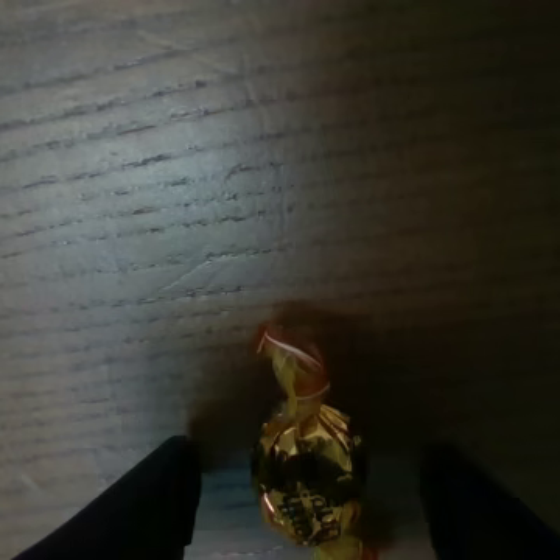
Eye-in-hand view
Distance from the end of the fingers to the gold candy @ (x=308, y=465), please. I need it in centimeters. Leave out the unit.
1.7
